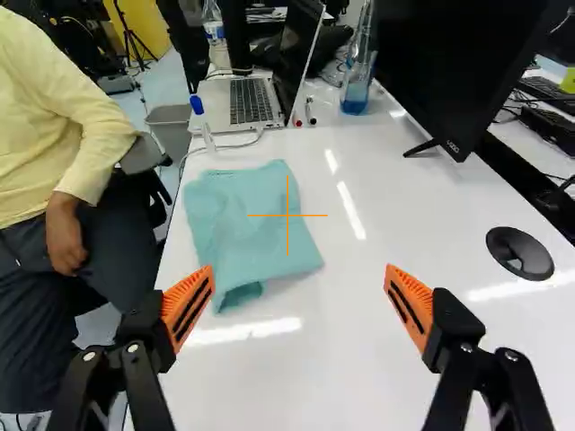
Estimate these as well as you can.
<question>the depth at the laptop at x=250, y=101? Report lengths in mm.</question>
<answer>565</answer>
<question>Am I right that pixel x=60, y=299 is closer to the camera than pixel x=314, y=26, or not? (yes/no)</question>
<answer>no</answer>
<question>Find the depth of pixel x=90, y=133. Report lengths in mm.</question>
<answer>496</answer>
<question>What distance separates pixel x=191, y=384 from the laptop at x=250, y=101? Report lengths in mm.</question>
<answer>599</answer>
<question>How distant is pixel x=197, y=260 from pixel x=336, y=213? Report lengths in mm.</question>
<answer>212</answer>
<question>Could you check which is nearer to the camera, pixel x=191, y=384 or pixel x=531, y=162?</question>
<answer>pixel x=191, y=384</answer>
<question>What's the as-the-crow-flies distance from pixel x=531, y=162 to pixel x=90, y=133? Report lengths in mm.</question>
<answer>961</answer>
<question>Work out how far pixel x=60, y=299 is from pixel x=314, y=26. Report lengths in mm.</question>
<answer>827</answer>
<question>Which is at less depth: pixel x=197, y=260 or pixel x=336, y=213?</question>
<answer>pixel x=197, y=260</answer>
